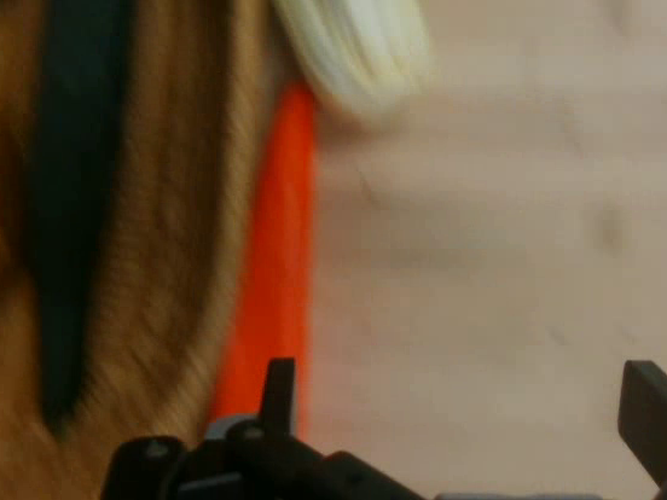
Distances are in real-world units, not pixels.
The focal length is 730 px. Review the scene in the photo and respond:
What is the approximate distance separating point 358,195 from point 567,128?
97mm

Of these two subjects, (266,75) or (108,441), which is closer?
(108,441)

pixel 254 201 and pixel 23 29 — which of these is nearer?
pixel 254 201

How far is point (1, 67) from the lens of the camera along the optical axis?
0.35 metres

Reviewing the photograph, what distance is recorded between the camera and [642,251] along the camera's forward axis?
314 mm

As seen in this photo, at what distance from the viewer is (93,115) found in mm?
320

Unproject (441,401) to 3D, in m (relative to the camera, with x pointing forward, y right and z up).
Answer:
(0.311, 0.046, -0.064)

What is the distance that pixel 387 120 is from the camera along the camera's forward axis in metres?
0.33

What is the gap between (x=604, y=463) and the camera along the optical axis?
30.0cm

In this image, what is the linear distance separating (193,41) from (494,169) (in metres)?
0.15

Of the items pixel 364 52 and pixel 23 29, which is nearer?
pixel 364 52

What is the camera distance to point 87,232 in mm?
317

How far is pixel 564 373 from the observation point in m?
0.31

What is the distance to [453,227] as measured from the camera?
323 millimetres

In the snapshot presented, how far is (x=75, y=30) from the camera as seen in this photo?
0.32 metres

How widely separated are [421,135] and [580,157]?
70 mm

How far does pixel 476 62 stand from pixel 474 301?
11.0 cm

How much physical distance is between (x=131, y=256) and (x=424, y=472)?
0.506ft

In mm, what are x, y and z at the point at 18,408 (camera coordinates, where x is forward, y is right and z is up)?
(316, -135, -68)

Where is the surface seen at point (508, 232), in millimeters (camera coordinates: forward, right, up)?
(320, 76, 8)

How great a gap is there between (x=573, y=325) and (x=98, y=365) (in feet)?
0.66
